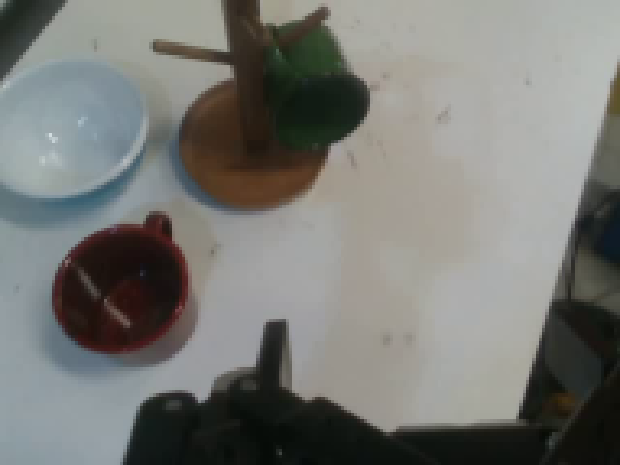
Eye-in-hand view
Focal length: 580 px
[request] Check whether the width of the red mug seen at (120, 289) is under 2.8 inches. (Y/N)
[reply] N
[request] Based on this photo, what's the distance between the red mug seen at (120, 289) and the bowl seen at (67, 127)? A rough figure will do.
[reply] about 7 inches
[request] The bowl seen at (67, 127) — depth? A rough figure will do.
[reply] about 22 inches
